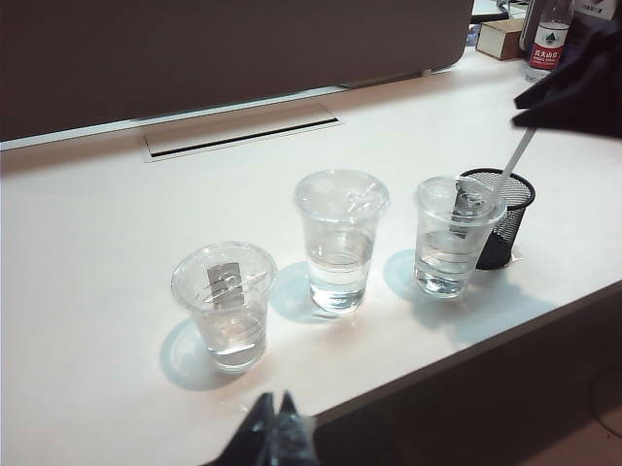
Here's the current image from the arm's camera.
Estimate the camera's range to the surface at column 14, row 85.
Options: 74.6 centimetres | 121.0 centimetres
74.6 centimetres
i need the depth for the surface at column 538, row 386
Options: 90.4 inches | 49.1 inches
49.1 inches
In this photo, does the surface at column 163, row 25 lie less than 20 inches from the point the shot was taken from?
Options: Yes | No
No
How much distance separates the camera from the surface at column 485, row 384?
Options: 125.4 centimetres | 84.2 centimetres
125.4 centimetres
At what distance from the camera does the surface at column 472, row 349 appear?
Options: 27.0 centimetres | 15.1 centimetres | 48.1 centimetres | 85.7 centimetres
48.1 centimetres
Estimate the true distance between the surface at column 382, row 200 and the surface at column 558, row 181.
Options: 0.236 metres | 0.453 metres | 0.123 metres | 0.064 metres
0.453 metres
